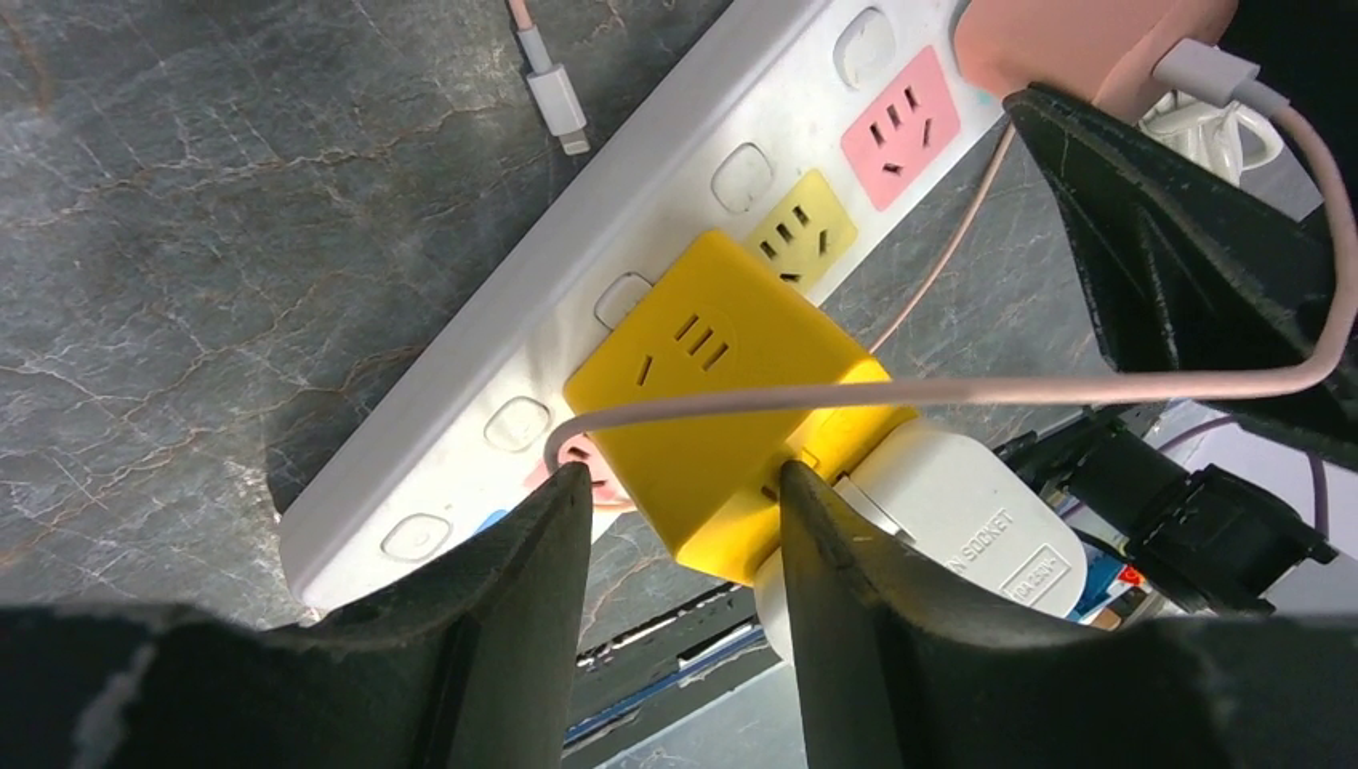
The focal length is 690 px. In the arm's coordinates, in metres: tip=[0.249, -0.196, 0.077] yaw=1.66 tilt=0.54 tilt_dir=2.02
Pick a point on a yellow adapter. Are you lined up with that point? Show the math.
Yellow adapter: at (723, 329)
Spot straight below the gripper: (681, 473)
Offset right in the image ≈ 0.022 m
Offset up in the image ≈ 0.018 m
Image right, in the arm's axes = (cos(yaw), sin(yaw)) = (cos(1.66), sin(1.66)) = (-0.089, 0.996)
Image up, in the arm's axes = (-sin(yaw), cos(yaw)) = (-0.996, -0.089)
Move = offset right × image right + offset up × image up = 0.022 × (-0.089, 0.996) + 0.018 × (-0.996, -0.089) = (-0.020, 0.020) m
New position = tip + move = (0.249, -0.196) + (-0.020, 0.020) = (0.229, -0.176) m
Distance to move = √((-0.020)² + 0.020²) = 0.028 m
Lined up (within 0.02 m)? 0.028 ≥ 0.02, so no
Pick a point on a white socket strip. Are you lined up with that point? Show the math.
White socket strip: at (431, 468)
Spot straight below the gripper: (681, 473)
Offset right in the image ≈ -0.047 m
Offset up in the image ≈ -0.015 m
Image right, in the arm's axes = (cos(yaw), sin(yaw)) = (cos(1.66), sin(1.66)) = (-0.089, 0.996)
Image up, in the arm's axes = (-sin(yaw), cos(yaw)) = (-0.996, -0.089)
Move = offset right × image right + offset up × image up = -0.047 × (-0.089, 0.996) + (-0.015) × (-0.996, -0.089) = (0.019, -0.045) m
New position = tip + move = (0.249, -0.196) + (0.019, -0.045) = (0.268, -0.241) m
Distance to move = √(0.019² + (-0.045)²) = 0.049 m
Lined up (within 0.02 m)? 0.049 ≥ 0.02, so no
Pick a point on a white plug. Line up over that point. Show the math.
White plug: at (931, 487)
Spot straight below the gripper: (681, 473)
Offset right in the image ≈ 0.045 m
Offset up in the image ≈ -0.002 m
Image right, in the arm's axes = (cos(yaw), sin(yaw)) = (cos(1.66), sin(1.66)) = (-0.089, 0.996)
Image up, in the arm's axes = (-sin(yaw), cos(yaw)) = (-0.996, -0.089)
Move = offset right × image right + offset up × image up = 0.045 × (-0.089, 0.996) + (-0.002) × (-0.996, -0.089) = (-0.002, 0.045) m
New position = tip + move = (0.249, -0.196) + (-0.002, 0.045) = (0.247, -0.151) m
Distance to move = √((-0.002)² + 0.045²) = 0.045 m
Already lined up (within 0.02 m)? 0.045 ≥ 0.02, so no
